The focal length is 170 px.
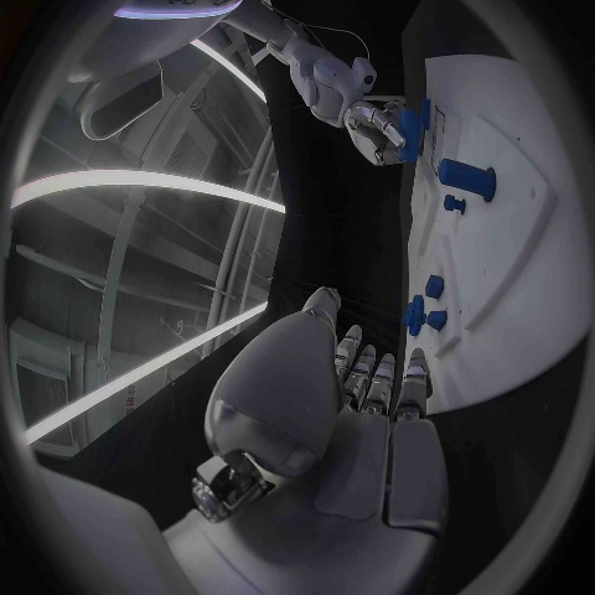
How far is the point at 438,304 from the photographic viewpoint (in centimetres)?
14.9

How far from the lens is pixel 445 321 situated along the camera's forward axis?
12.3cm

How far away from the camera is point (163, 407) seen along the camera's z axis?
666mm

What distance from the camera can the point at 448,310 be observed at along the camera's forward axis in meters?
0.120

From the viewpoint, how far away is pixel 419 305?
0.214 meters

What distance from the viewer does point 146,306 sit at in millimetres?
1882
